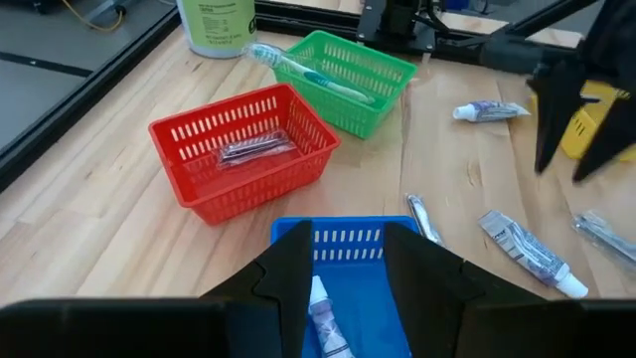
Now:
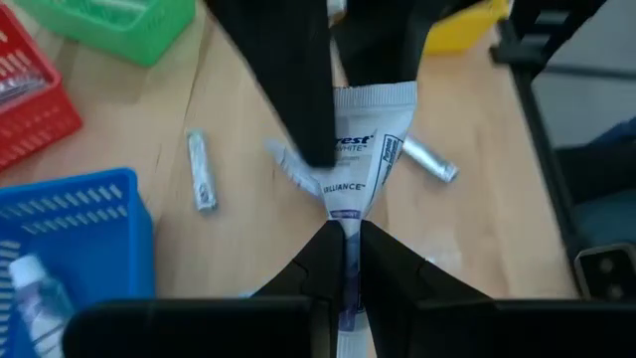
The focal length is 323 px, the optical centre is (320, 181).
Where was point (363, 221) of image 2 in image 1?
on the gripper
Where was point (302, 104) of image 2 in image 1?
moved
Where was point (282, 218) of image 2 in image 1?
hidden
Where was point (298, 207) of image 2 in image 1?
[514, 277]
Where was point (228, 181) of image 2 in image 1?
[447, 243]
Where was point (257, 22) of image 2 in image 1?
moved
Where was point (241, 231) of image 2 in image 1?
hidden
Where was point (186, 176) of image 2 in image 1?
hidden
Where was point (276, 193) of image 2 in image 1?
[492, 261]
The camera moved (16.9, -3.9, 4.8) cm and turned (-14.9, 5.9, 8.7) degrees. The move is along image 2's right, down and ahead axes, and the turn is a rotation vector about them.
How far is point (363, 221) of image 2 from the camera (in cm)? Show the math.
Match in image 1: it moves with the camera, so can't triangulate
Estimated depth ≈ 10.2 cm
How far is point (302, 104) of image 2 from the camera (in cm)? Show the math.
Match in image 1: it moved, so can't triangulate
Estimated depth ≈ 10.2 cm
